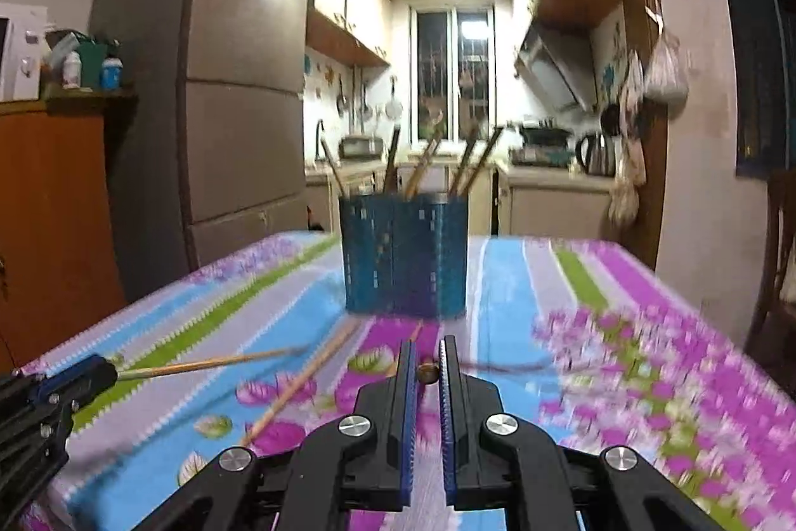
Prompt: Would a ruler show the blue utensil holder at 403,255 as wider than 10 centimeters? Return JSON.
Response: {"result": true}

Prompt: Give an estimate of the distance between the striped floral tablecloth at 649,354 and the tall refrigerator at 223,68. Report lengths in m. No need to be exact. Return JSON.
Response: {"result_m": 1.06}

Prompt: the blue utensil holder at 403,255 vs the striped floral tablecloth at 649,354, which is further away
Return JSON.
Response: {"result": "blue utensil holder"}

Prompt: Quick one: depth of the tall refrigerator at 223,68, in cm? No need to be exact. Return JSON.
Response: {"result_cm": 84}

